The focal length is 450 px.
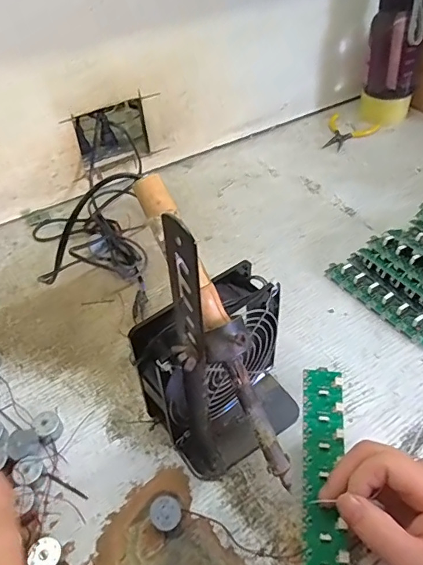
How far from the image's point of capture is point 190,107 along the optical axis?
0.70 metres

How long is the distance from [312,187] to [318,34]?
0.31 meters

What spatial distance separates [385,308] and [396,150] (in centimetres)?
37.3

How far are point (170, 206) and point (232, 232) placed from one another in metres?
0.33

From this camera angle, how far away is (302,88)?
31.48 inches

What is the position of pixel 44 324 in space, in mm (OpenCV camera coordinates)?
(-181, 46, 494)

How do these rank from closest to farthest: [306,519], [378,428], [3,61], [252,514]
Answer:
[306,519] → [252,514] → [378,428] → [3,61]

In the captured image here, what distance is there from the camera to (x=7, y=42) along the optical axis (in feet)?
1.75

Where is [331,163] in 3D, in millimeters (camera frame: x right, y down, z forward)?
(191, -190, 723)

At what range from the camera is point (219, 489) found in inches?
14.17

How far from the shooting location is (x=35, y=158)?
605 millimetres

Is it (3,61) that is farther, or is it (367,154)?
(367,154)

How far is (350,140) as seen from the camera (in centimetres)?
76.9

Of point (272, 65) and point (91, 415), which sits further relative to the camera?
point (272, 65)

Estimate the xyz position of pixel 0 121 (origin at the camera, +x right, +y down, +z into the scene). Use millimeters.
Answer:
(-258, -197, 557)

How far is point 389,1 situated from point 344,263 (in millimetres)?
476

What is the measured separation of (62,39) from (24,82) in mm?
72

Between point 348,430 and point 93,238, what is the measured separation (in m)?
0.38

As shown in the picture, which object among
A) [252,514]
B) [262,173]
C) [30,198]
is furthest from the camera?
[262,173]

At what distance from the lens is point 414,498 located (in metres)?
0.28

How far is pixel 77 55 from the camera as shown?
1.894 feet

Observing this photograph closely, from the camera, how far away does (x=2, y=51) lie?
1.748 feet

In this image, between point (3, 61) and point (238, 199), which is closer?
point (3, 61)
